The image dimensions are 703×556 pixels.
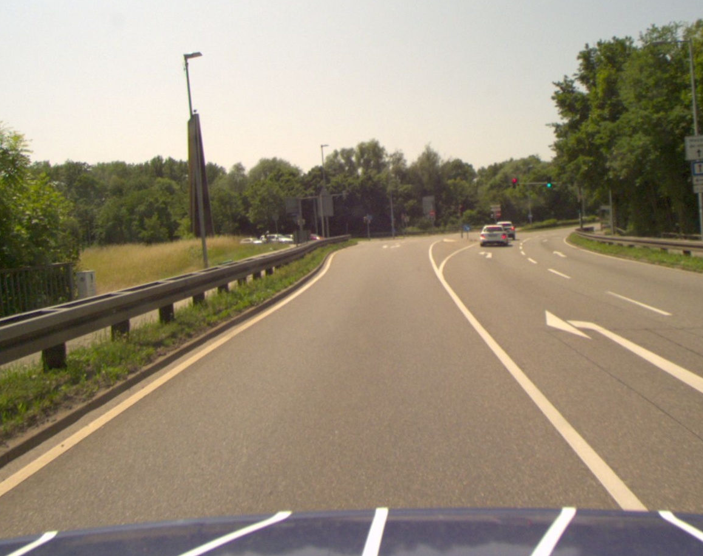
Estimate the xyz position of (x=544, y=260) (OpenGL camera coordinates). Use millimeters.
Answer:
(8361, 748, -23152)

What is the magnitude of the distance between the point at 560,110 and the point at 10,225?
37.5 meters

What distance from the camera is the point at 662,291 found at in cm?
1220

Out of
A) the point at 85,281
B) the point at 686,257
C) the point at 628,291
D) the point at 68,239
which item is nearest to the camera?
the point at 85,281

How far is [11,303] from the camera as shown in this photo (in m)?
9.35

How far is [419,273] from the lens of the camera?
1906 cm

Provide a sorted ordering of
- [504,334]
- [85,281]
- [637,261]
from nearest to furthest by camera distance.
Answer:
1. [504,334]
2. [85,281]
3. [637,261]

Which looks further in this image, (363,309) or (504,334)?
(363,309)

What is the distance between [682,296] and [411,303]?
18.9ft

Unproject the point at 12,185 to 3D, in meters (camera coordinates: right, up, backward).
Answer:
(-5.45, 1.54, -9.22)

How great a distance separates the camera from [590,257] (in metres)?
24.5

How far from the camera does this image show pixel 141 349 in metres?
7.16

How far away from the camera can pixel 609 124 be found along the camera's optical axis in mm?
26899

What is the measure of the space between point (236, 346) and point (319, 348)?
124 cm

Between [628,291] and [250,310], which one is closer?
[250,310]

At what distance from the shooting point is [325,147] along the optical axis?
150 ft

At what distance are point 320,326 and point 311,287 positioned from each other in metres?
5.98

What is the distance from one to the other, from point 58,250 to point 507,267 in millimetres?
15068

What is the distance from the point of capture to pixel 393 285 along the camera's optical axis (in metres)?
15.5

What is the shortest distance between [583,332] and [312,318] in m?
4.61

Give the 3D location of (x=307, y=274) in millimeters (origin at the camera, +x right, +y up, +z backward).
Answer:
(-1228, 144, -16789)

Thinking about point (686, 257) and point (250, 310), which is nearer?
point (250, 310)

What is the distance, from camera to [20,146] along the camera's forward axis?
9170mm
